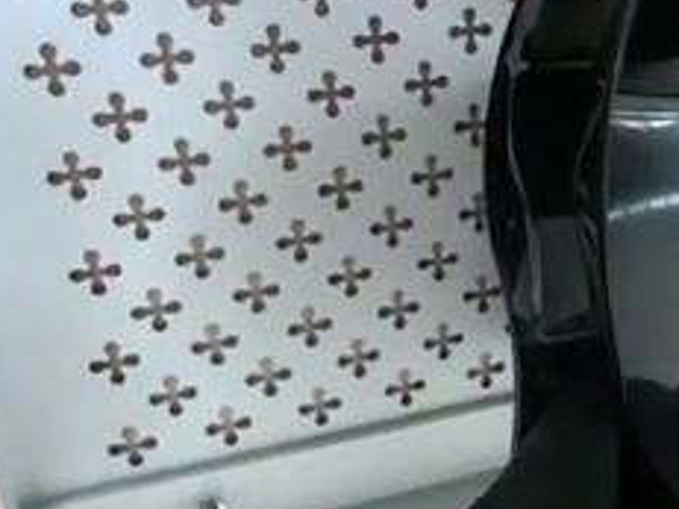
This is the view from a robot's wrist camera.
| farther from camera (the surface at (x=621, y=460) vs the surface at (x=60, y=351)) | The surface at (x=60, y=351) |
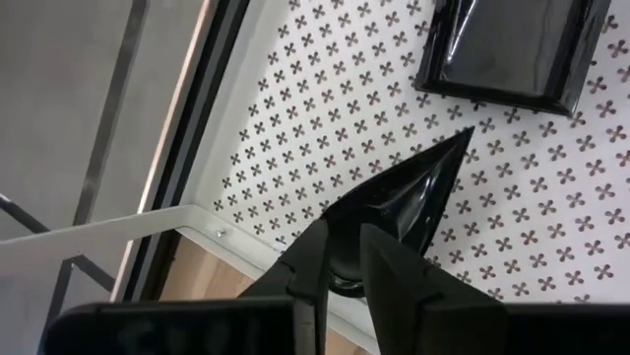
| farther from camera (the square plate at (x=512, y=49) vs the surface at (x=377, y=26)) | The surface at (x=377, y=26) |
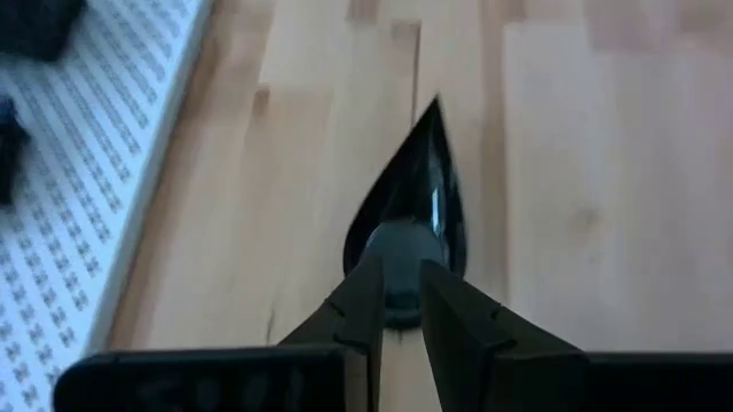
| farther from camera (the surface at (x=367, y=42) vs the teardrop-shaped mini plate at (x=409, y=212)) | The surface at (x=367, y=42) |
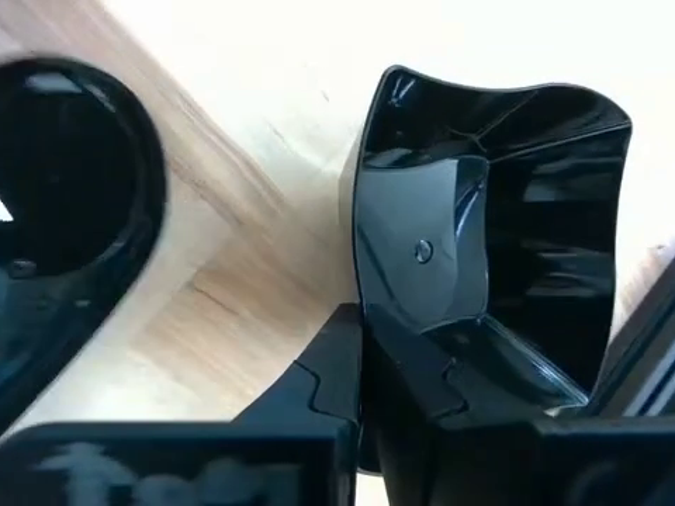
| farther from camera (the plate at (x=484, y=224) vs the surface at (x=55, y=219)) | The plate at (x=484, y=224) |
